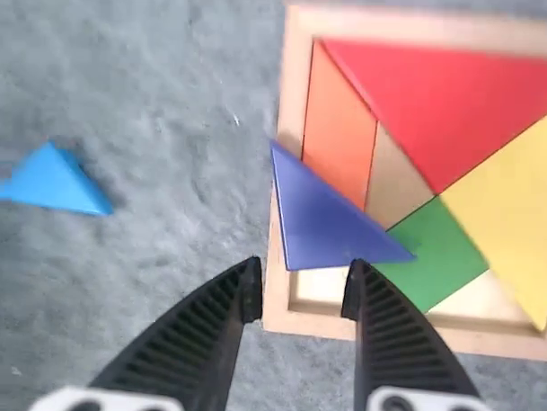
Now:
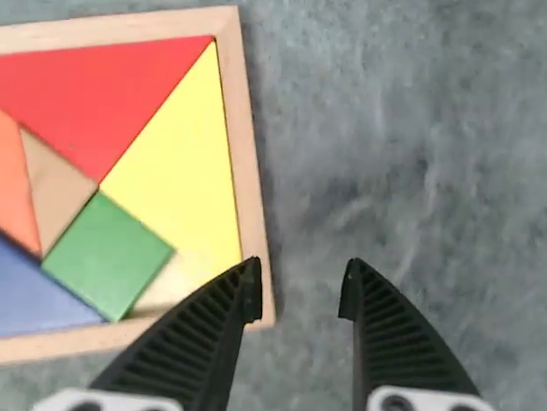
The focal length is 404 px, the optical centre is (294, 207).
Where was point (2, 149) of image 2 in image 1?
[355, 141]
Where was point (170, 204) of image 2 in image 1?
[502, 226]
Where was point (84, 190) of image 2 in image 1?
[422, 195]
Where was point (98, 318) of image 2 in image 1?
hidden
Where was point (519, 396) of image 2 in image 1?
out of view
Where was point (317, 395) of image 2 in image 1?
out of view
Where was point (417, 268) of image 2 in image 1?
out of view
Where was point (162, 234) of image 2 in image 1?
[485, 253]
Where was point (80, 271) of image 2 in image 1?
[397, 269]
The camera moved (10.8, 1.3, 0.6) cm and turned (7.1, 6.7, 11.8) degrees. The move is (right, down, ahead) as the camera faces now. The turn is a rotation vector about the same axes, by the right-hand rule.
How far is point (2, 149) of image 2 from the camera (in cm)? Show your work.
Same point in image 1: (355, 141)
Lens distortion: small
Corrected for the turn = (355, 141) rotated by (-7.1, -6.7, -11.8) degrees = (298, 186)
Disparity in x = 298 − 2 = 296 px
Pixels from centre = 298 − 294 = 4 px
Depth = (focal length × move right − pixels from centre × move ahead) / disparity = (404 × 10.8 − 4 × 0.6) / 296 = (4363.2 − 2.4) / 296 = 4360.8 / 296 = 14.7 cm
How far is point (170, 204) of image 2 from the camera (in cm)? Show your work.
Same point in image 1: (502, 226)
Lens distortion: small
Corrected for the turn = (502, 226) rotated by (-7.1, -6.7, -11.8) degrees = (451, 238)
Disparity in x = 451 − 170 = 281 px
Pixels from centre = 451 − 294 = 157 px
Depth = (focal length × move right − pixels from centre × move ahead) / disparity = (404 × 10.8 − 157 × 0.6) / 281 = (4363.2 − 94.2) / 281 = 4269 / 281 = 15.2 cm
